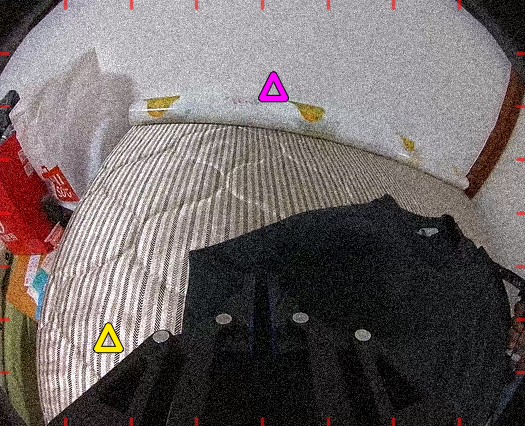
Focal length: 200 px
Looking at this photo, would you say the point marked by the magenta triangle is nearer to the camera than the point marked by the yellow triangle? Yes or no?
No.
